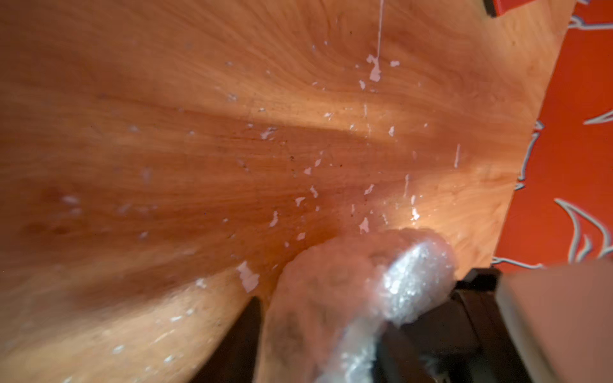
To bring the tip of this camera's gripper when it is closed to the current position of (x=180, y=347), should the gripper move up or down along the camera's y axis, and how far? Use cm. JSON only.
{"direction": "down", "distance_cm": 2.4}

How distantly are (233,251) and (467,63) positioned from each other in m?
0.267

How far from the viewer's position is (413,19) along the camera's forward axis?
0.490 feet

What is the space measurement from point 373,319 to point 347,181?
0.282ft

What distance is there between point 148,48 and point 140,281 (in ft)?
0.274

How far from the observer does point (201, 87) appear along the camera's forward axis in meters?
0.085

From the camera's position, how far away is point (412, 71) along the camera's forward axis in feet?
0.535

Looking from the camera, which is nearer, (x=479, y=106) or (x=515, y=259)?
(x=479, y=106)

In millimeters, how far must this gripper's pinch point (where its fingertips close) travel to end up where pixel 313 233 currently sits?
52

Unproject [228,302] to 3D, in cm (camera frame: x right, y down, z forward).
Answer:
(-4.3, 5.8, 11.6)

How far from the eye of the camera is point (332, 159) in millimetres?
136

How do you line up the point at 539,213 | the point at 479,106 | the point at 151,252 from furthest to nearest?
1. the point at 539,213
2. the point at 479,106
3. the point at 151,252

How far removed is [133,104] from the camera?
0.243ft

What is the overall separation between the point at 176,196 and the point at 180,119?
2.9cm

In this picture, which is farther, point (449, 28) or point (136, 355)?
point (449, 28)

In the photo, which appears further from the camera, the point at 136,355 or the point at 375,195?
the point at 375,195

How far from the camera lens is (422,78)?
17.4 centimetres

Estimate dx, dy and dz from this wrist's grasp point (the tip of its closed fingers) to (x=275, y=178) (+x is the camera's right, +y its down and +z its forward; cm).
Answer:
(-1.7, -5.5, 1.9)

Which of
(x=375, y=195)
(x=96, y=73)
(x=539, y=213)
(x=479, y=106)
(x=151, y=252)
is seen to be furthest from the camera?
(x=539, y=213)

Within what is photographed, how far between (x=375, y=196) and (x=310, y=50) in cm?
11.0

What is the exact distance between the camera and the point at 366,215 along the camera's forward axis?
0.172 meters

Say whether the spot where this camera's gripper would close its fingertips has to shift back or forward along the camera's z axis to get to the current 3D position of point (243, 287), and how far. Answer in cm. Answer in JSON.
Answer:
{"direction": "forward", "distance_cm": 2.4}

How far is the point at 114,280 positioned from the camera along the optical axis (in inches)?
3.26

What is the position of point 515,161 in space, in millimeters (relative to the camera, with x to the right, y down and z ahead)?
(428, -49, 441)

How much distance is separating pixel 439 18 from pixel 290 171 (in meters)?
0.169

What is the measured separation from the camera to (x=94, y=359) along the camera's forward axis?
0.085 m

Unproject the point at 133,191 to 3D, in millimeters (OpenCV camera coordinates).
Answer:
(-65, 2, 80)
